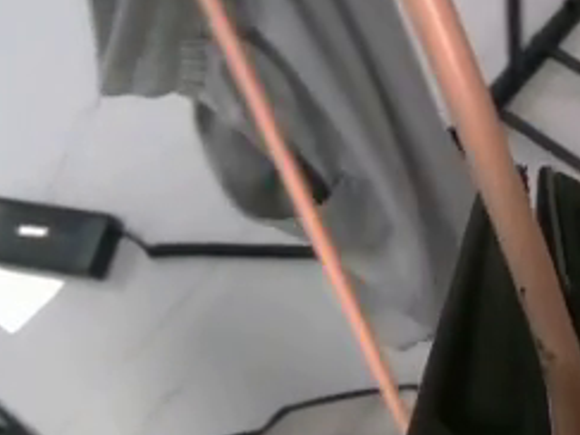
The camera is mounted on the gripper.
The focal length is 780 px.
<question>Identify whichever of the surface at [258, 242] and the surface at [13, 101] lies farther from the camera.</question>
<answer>the surface at [13, 101]</answer>
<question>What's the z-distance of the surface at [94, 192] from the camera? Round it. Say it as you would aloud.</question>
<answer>one hundred thirty-two centimetres</answer>
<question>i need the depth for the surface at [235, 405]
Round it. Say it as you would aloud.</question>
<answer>one hundred fourteen centimetres</answer>
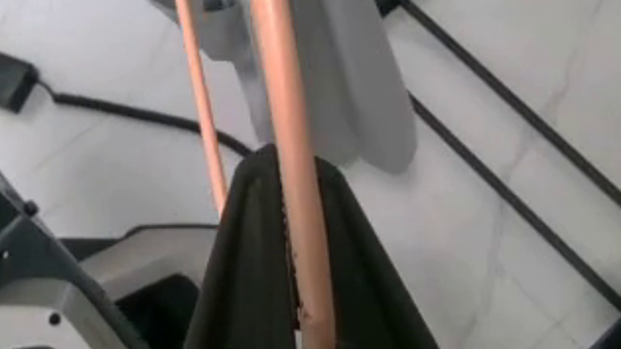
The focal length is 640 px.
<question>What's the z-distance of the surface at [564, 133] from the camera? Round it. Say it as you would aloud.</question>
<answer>one hundred twenty-four centimetres</answer>
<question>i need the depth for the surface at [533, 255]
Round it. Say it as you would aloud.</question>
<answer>one hundred fifteen centimetres</answer>
